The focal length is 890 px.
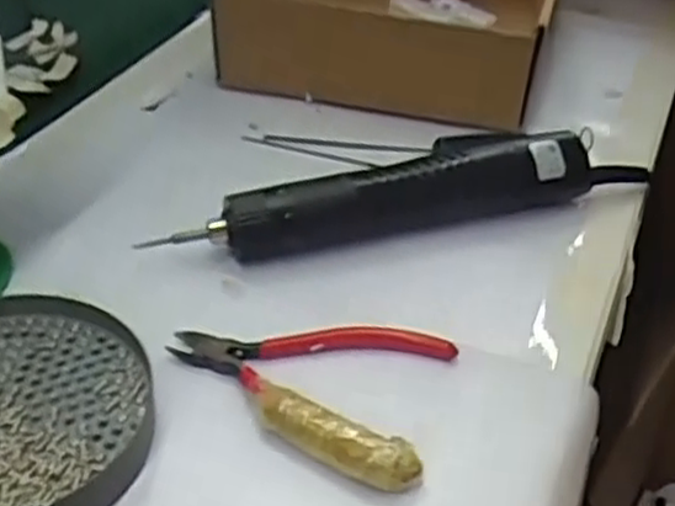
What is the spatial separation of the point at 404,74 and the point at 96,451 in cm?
35.2

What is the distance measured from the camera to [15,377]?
36.2 cm

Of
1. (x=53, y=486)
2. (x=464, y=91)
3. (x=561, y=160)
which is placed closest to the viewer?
(x=53, y=486)

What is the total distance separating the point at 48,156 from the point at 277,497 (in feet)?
0.855

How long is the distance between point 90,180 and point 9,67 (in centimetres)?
11.9

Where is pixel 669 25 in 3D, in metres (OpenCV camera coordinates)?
(0.273, -0.187, 0.723)

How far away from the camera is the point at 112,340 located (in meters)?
0.378

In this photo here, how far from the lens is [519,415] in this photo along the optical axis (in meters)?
0.382

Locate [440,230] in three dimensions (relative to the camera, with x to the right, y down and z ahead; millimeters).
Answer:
(53, -11, 460)

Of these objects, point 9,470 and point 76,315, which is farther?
point 76,315

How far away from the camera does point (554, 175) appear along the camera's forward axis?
46.5 cm

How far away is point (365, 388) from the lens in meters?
0.380

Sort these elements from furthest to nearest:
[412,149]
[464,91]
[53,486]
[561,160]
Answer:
1. [464,91]
2. [412,149]
3. [561,160]
4. [53,486]

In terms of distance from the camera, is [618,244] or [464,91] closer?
[618,244]

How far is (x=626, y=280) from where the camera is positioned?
0.467 m

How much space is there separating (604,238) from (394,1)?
0.894 feet

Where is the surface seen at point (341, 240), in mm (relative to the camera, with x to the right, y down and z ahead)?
(2, -6, 443)

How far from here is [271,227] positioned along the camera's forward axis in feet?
1.408

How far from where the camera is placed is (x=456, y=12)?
25.68 inches

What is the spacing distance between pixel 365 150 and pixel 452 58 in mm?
89

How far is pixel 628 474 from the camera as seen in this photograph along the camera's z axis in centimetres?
133.0
